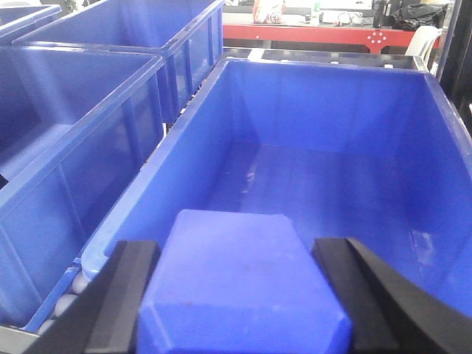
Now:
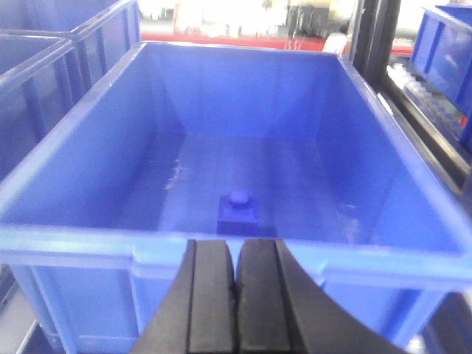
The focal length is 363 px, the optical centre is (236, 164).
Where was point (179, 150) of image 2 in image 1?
[254, 162]
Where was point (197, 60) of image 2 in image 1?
[276, 77]
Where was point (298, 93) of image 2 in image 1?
[378, 110]
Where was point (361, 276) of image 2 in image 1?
hidden
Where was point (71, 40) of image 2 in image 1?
[162, 57]
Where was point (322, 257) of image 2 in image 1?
hidden
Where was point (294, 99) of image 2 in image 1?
[373, 116]
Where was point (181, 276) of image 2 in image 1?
on the gripper
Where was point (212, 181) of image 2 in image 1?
[283, 197]
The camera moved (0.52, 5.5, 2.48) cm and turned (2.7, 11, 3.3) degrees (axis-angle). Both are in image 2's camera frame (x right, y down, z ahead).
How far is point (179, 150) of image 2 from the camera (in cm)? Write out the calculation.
Match in image 1: (254, 162)
Lens distortion: small
Without the rotation = (254, 162) rotated by (-2.7, -11, -3.3) degrees = (184, 180)
Shift in y = 180 − 150 = 30 px
Pixels from centre = 180 − 164 = 16 px
Depth = (focal length × move down − pixels from centre × move ahead) / shift = (363 × 5.5 − 16 × 2.48) / 30 = (1996.5 − 39.68) / 30 = 1956.82 / 30 = 65.2 cm
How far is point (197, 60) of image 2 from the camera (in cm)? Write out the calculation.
Match in image 1: (276, 77)
Lens distortion: small
Without the rotation = (276, 77) rotated by (-2.7, -11, -3.3) degrees = (202, 95)
Shift in y = 95 − 60 = 35 px
Pixels from centre = 95 − 164 = -69 px
Depth = (focal length × move down − pixels from centre × move ahead) / shift = (363 × 5.5 − (-69) × 2.48) / 35 = (1996.5 − (-171.12)) / 35 = 2167.62 / 35 = 61.9 cm
